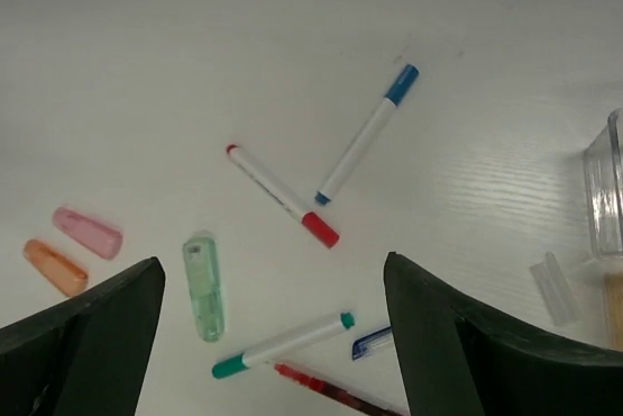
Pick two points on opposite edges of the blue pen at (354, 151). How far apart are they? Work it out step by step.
Physical size ≈ 12.5 cm
Edges: (318, 203), (415, 68)
Size in the image = √((415 - 318)² + (203 - 68)²) = 166 px
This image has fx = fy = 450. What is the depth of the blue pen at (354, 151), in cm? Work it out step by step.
Distance from the camera = focal length · physical size / size in the image = 450 · 12.5 / 166 = 33.9 cm
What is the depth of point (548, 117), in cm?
29.9
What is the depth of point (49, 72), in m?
0.490
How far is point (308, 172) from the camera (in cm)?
35.7
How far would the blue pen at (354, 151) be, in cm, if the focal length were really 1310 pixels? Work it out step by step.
Distance from the camera = focal length · physical size / size in the image = 1310 · 12.5 / 166 = 98.6 cm
